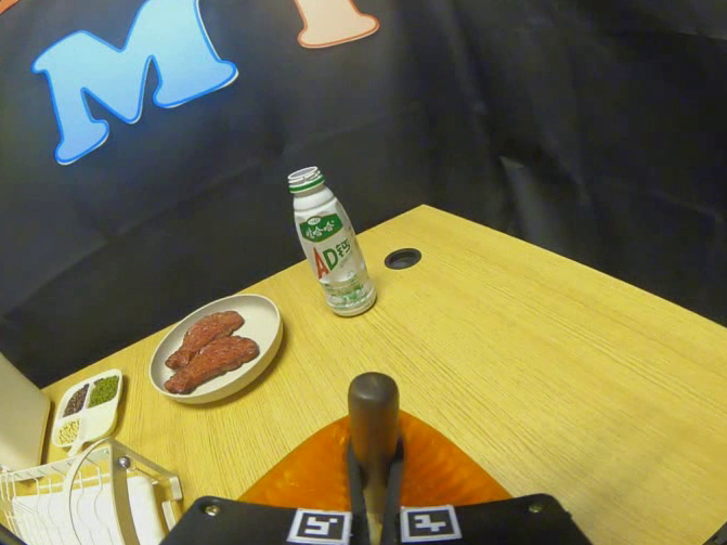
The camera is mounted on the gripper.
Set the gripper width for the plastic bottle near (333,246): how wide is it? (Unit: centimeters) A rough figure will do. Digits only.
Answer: 6
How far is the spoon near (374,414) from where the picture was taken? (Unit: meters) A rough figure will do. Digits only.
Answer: 0.09
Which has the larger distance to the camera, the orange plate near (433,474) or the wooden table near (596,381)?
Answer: wooden table
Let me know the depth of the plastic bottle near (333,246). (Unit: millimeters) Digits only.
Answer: 362
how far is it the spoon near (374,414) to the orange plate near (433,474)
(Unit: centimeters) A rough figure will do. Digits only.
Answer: 3
